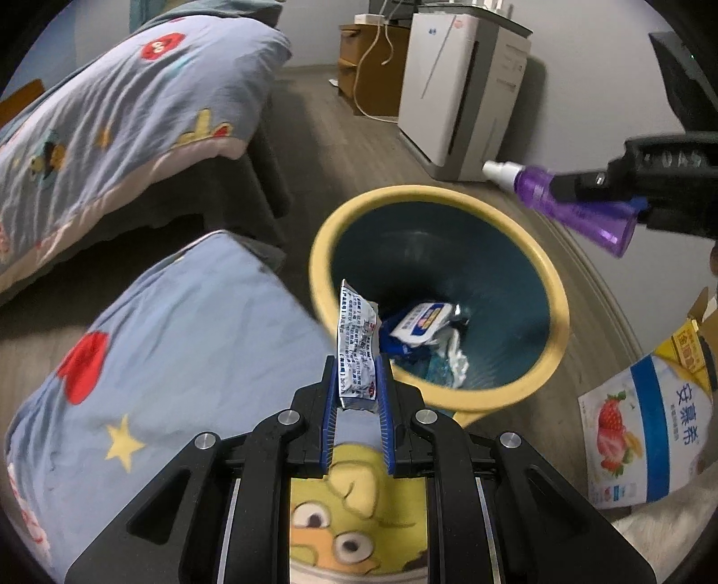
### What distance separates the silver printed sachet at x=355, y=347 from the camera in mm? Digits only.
113

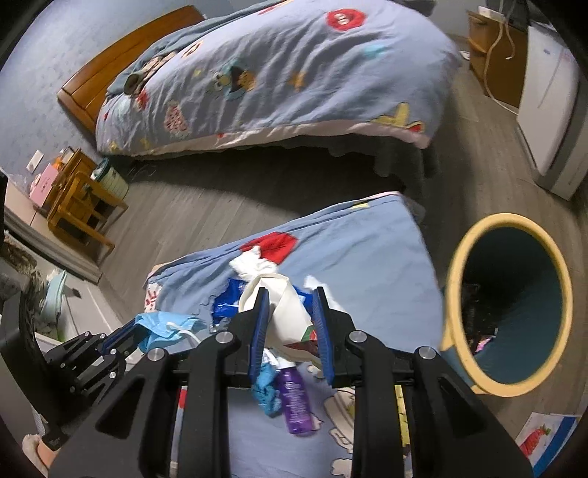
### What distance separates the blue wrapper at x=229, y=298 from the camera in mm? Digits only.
311

